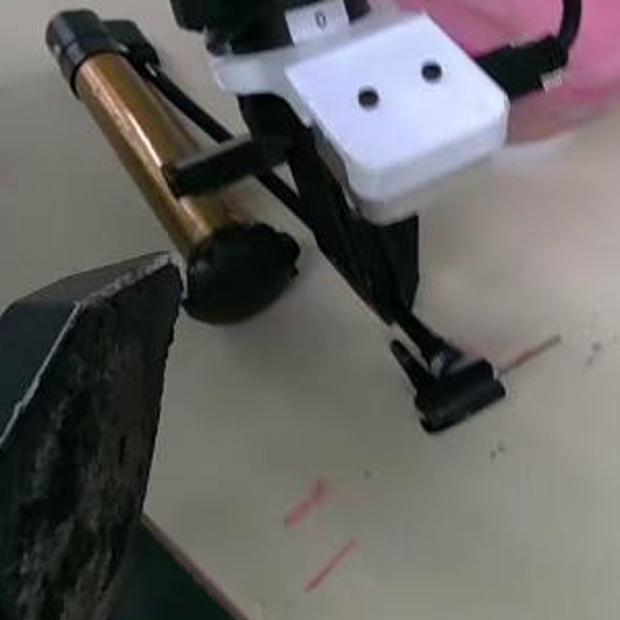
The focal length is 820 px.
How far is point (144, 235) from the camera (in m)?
0.334
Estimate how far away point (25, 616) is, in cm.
6.1
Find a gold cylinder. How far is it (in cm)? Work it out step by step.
Position in the image: (146, 137)
Edge pixels: (125, 165), (183, 128)
Span in the image = √((183 - 125)² + (165 - 128)²) = 69 px
Physical span ≈ 2.7 cm
Depth = focal length × physical span / span in the image = 820 × 2.7 / 69 = 32.1 cm
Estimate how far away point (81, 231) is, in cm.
33.3
